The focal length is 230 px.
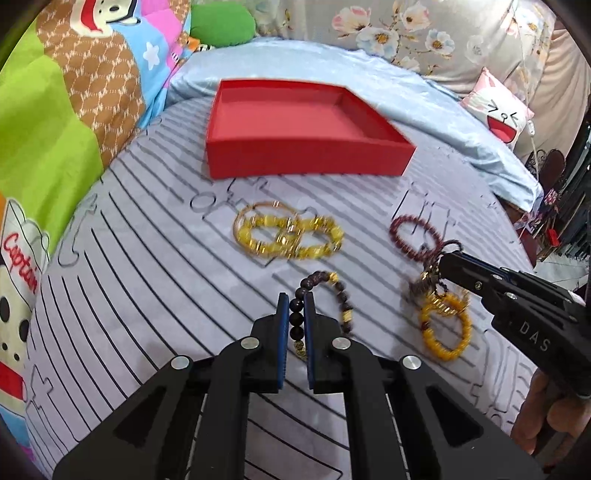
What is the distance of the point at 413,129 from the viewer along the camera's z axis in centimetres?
41.0

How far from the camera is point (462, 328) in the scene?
16.2cm

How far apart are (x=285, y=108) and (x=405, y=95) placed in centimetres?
39.3

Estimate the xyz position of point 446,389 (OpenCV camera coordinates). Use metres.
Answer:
(0.044, 0.044, 0.045)

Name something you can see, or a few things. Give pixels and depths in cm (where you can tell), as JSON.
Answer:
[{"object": "cartoon pillow", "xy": [499, 109]}, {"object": "colourful cartoon blanket", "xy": [53, 147]}, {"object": "light blue quilt", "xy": [407, 95], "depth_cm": 50.5}]

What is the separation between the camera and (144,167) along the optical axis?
0.224 meters

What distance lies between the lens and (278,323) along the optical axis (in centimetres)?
8.7

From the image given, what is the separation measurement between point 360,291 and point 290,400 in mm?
99

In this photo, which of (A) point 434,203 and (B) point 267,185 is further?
(A) point 434,203

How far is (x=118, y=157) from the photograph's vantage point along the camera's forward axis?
0.761 feet

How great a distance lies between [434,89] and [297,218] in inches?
47.65

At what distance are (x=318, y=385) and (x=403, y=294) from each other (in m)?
0.144

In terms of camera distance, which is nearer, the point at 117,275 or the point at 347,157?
the point at 117,275

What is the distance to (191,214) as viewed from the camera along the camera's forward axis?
7.63 inches

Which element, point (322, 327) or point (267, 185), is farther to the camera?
point (267, 185)

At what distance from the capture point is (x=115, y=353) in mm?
112

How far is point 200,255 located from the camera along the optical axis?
172 mm

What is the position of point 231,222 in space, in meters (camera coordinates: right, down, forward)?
(-0.056, -0.015, 0.195)
